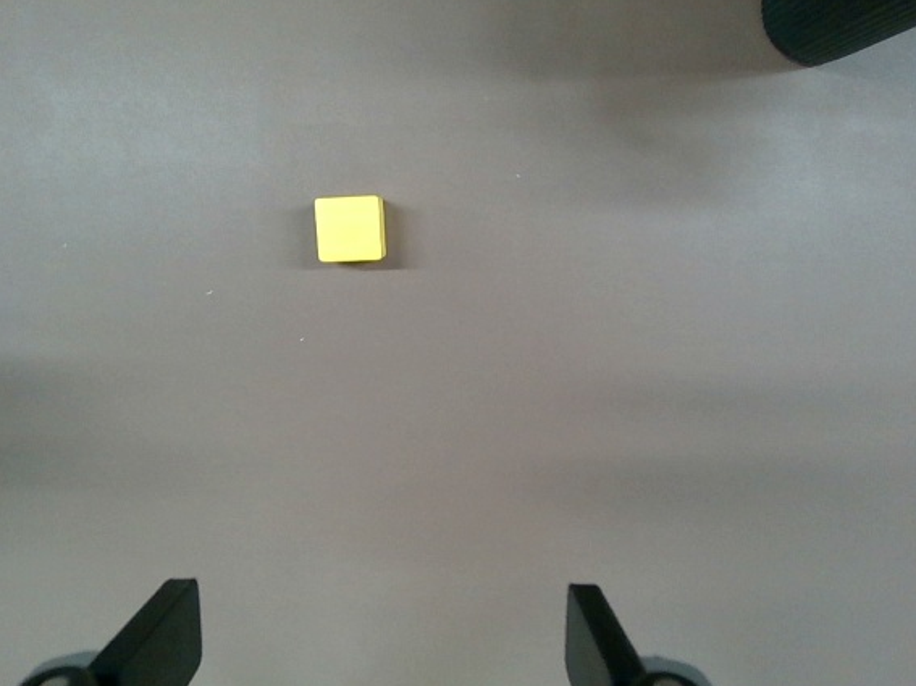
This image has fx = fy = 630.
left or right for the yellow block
Left, I think.
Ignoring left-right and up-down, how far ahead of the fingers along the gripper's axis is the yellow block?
Around 342 mm forward.
